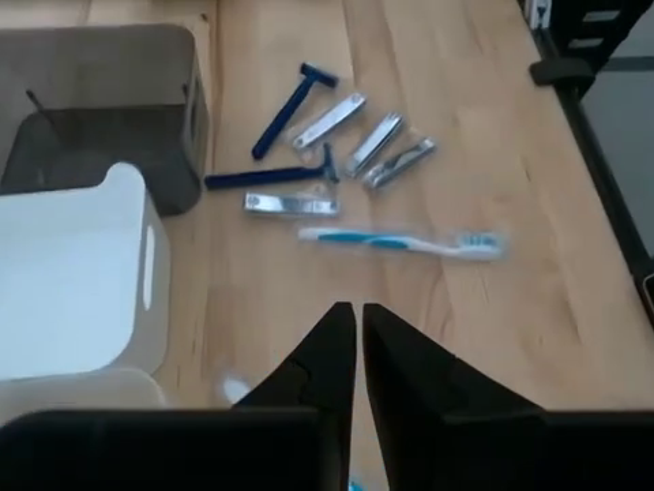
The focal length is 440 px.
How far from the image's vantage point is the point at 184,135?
0.311 meters

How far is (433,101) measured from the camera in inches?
16.45

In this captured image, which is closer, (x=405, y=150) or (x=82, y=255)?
(x=82, y=255)

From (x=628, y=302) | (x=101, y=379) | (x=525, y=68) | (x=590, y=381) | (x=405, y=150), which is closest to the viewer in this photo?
(x=101, y=379)

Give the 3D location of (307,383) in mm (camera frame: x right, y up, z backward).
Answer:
(-3, -21, -66)

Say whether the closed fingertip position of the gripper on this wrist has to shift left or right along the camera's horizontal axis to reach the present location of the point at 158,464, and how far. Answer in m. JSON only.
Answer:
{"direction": "left", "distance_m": 0.022}

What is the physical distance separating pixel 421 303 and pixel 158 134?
273mm

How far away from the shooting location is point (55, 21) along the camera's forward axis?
466 millimetres

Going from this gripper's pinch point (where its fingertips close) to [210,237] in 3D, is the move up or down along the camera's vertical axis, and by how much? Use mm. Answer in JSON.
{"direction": "up", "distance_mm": 26}

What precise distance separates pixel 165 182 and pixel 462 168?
0.245m

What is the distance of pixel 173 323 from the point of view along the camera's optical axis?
1.035ft

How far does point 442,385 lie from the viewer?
6.5 centimetres

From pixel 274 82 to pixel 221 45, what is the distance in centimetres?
7.7

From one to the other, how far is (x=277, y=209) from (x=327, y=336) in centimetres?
27.9

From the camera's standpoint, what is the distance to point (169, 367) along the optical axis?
11.83 inches

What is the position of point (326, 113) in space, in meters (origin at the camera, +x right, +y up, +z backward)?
(-0.001, 0.120, -0.403)

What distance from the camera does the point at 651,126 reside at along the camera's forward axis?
1.407m

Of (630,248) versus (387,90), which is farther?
(387,90)

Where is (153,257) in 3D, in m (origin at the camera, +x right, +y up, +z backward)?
(-0.114, -0.008, -0.287)

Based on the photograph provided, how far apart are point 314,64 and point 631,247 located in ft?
1.060

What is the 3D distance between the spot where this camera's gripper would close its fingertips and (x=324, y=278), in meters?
0.226

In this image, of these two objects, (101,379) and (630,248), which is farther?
(630,248)

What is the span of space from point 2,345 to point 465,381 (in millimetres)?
348

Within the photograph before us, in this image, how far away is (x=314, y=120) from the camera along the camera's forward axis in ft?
1.332

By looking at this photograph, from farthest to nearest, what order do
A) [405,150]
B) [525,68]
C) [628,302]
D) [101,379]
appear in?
[525,68]
[405,150]
[628,302]
[101,379]

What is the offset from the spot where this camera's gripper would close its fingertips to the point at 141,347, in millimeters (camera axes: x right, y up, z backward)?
(-118, -40, -148)

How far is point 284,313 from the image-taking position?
32.1 centimetres
